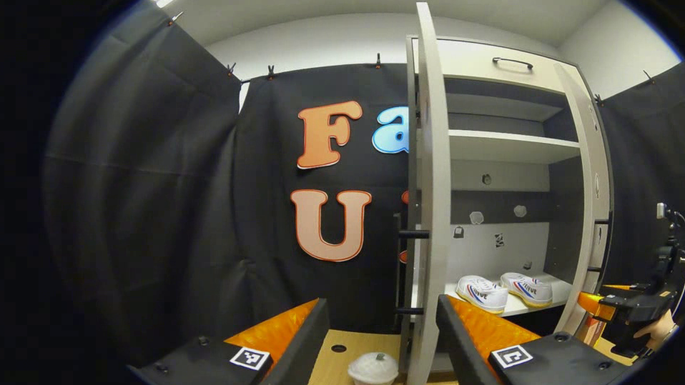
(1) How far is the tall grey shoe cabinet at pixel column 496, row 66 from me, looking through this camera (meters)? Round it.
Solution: It's roughly 0.39 meters from the lens.
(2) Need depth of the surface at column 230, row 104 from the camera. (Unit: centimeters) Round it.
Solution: Its depth is about 92 centimeters.
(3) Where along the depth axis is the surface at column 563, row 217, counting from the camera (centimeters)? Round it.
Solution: That's 46 centimeters.
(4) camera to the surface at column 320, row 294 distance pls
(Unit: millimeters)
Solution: Approximately 905 millimeters.
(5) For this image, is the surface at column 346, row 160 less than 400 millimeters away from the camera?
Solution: No.
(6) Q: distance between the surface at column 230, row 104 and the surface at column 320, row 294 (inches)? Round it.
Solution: My estimate is 41 inches.
